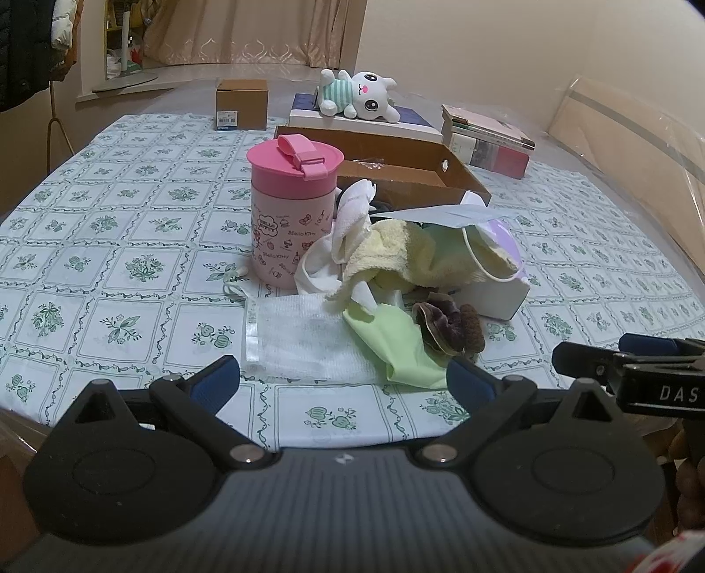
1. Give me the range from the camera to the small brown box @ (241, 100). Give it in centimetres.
around 65.2 cm
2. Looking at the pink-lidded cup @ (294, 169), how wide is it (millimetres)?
around 80 mm
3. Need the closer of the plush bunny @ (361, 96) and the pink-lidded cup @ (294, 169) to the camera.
the pink-lidded cup
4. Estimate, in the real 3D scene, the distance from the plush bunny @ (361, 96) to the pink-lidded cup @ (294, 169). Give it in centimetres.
around 49.8 cm
